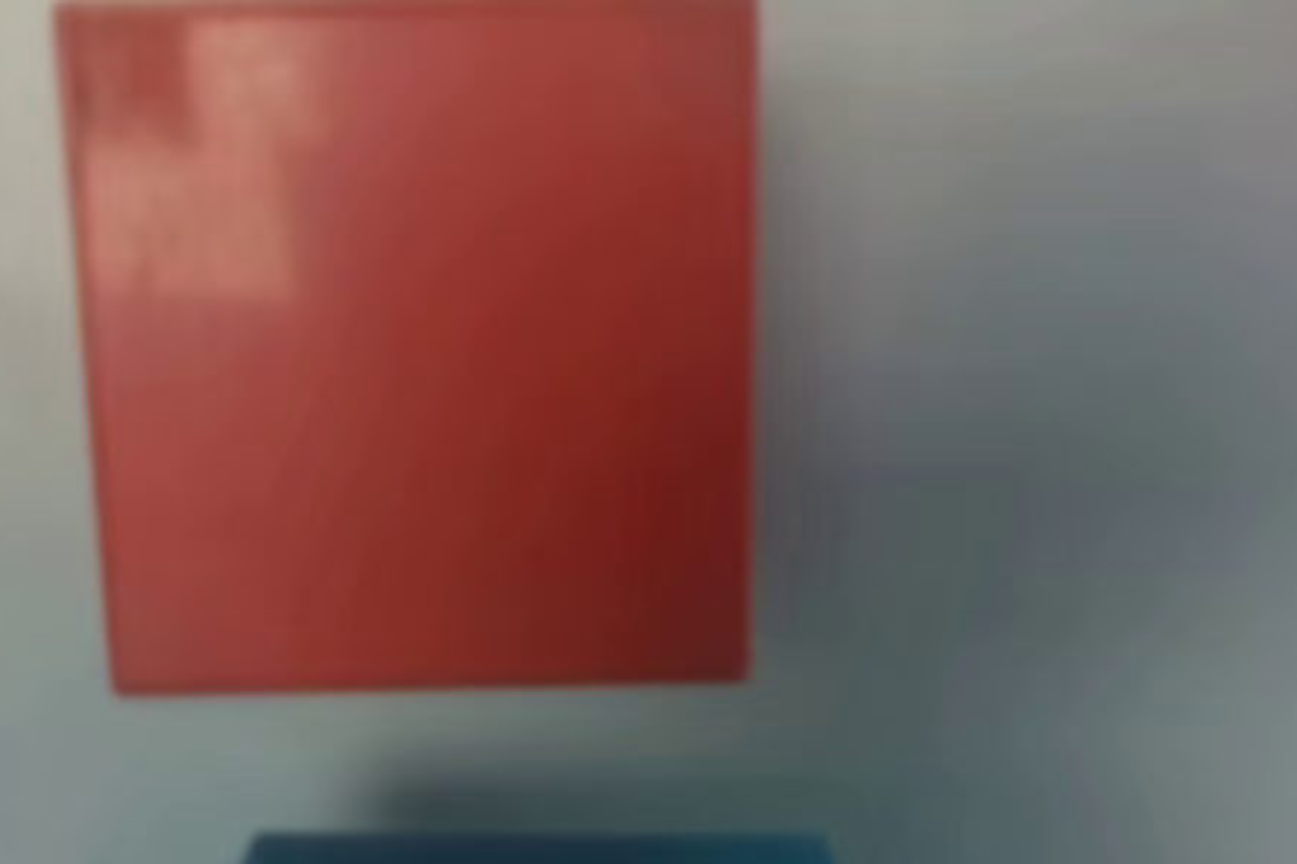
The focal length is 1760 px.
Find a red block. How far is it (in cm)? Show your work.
Location: (414, 253)
Edges: (86, 349), (751, 334)
Apparent size = sqrt((751 - 86)^2 + (349 - 334)^2) = 665 px
Real size: about 4.1 cm
Depth = focal length * real size / apparent size = 1760 * 4.1 / 665 = 10.9 cm
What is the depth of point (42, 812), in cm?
14.5
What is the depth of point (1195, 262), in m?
0.142
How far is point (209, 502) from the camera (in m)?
0.112
